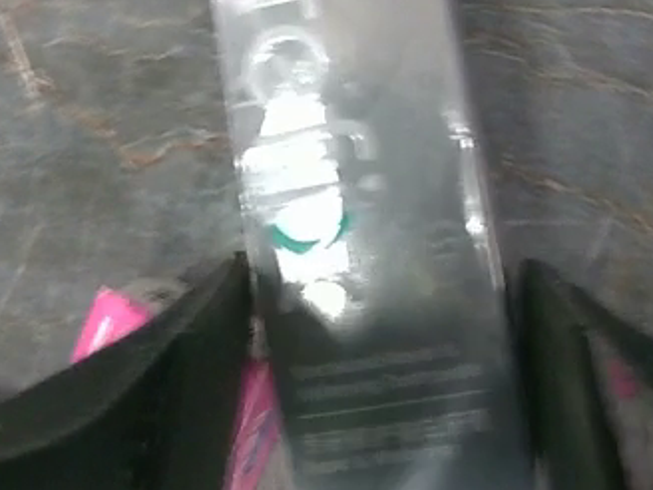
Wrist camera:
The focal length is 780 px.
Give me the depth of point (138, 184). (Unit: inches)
7.5 inches
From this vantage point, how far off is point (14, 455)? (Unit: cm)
6.7 centimeters
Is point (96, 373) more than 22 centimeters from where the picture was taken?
no
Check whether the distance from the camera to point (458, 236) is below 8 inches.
yes
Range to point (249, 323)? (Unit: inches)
5.8 inches
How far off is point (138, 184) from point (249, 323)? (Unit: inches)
2.4 inches
